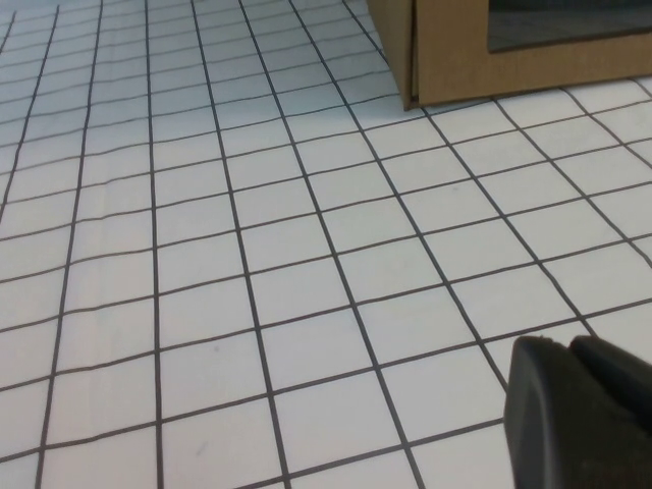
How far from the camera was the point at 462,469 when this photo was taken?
0.235 meters

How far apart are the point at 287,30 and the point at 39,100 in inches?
8.78

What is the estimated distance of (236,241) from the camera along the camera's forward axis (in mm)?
351

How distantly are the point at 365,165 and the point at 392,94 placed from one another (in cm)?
9.2

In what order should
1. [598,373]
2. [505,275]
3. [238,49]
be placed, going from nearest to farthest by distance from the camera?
[598,373], [505,275], [238,49]

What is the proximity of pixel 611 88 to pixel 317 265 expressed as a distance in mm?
253

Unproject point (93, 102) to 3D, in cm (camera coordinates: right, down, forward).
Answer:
(-19.0, -12.0, 50.6)

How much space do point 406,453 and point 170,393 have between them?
108 millimetres

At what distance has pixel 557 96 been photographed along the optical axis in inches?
16.84

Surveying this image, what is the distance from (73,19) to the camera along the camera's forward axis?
2.154 feet

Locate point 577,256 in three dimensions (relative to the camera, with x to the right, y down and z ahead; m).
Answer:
(0.124, 0.003, 0.312)

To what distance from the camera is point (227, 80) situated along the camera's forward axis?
507mm

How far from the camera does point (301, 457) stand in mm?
246

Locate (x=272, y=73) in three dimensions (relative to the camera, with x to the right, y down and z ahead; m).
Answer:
(-0.045, -0.145, 0.507)

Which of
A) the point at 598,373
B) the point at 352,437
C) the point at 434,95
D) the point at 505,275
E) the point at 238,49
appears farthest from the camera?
the point at 238,49

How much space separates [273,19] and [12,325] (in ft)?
1.283

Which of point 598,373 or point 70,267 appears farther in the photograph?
point 70,267

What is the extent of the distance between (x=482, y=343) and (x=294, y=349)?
0.085 m

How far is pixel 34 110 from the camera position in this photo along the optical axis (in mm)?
507

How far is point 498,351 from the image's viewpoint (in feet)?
0.897

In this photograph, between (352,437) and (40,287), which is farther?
(40,287)

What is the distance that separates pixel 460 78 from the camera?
0.417 metres

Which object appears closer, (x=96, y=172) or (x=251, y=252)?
(x=251, y=252)
